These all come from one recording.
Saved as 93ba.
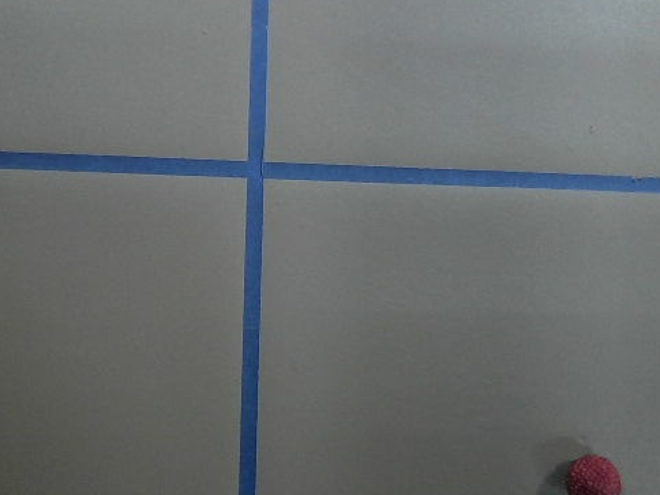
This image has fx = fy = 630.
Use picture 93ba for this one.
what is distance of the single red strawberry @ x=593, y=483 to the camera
368 mm.
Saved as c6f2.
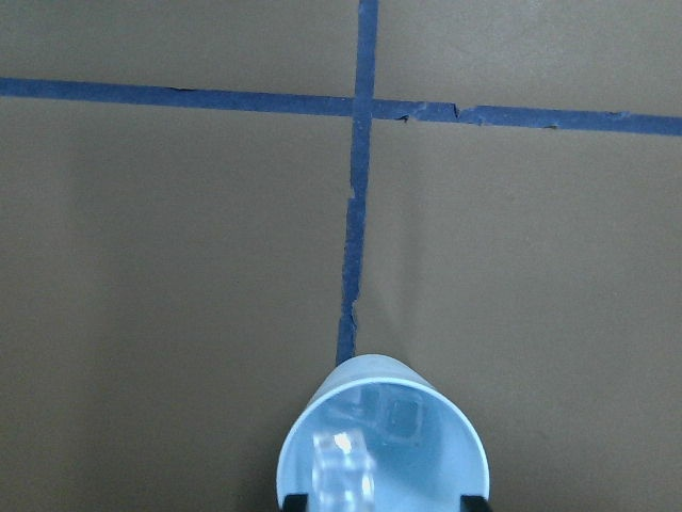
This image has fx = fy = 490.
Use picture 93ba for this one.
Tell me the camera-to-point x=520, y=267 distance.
390 mm.
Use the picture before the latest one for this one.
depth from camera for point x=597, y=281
396 mm.
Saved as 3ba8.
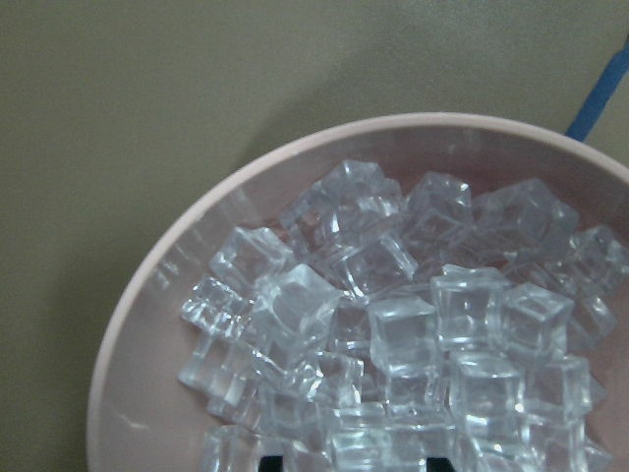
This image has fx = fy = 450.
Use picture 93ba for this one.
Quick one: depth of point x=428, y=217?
383 mm.
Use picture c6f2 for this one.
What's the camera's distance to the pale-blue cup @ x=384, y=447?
253 mm.
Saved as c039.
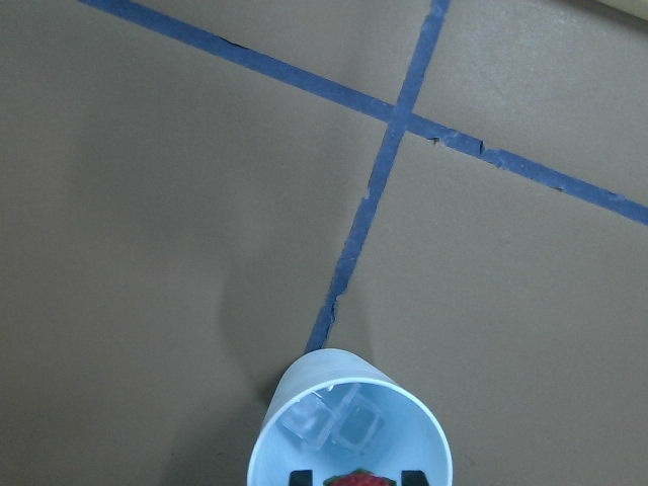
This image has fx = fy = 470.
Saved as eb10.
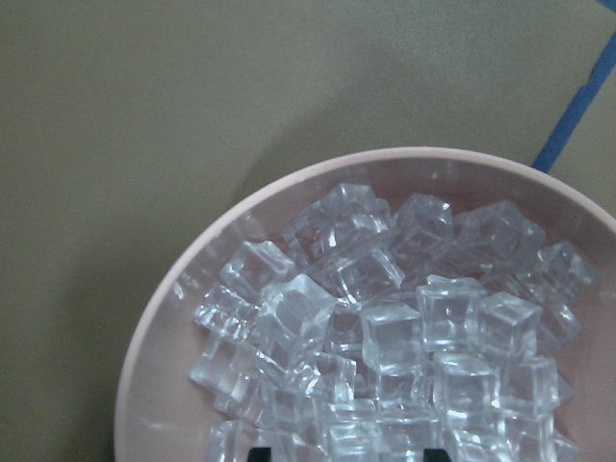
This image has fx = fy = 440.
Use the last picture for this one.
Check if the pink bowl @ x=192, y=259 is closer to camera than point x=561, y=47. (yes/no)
Yes.
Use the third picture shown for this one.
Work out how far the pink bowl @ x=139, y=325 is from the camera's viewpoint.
141 mm.
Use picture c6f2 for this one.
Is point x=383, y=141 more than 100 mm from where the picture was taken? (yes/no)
Yes.
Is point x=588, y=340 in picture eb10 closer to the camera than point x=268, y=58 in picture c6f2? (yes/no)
Yes.
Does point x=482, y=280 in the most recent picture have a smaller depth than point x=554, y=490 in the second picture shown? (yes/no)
Yes.
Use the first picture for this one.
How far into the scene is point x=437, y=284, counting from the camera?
384 mm.
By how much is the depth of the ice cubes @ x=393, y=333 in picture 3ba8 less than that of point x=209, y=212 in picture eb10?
75 mm.
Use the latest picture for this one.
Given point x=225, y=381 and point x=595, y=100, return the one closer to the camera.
Point x=225, y=381.
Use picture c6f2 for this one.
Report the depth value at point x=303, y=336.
260 mm.
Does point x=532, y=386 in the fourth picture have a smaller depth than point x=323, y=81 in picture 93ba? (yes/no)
Yes.
